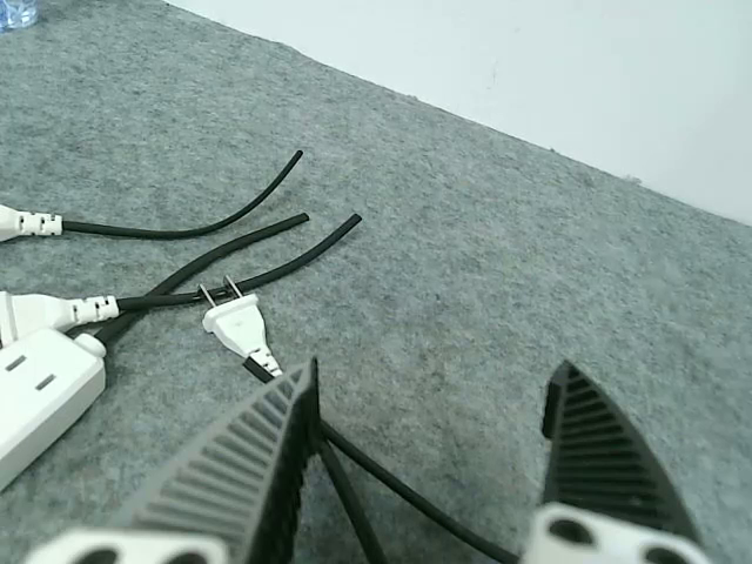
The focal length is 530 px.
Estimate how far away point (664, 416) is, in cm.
24.1
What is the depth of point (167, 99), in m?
0.265
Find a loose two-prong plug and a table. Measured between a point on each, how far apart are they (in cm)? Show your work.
Loose two-prong plug: pixel (236, 322), depth ≈ 19.4 cm
Table: pixel (494, 270), depth ≈ 26.5 cm
Difference in the image plane ≈ 11.2 cm
Depth difference = 26.5 - 19.4 = 7.1 cm
Distance = sqrt(difference in the image plane^2 + depth difference^2) = sqrt(11.2^2 + 7.1^2) = 13.3 cm
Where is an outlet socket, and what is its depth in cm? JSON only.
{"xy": [35, 394], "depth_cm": 14.9}
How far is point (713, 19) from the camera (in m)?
0.320
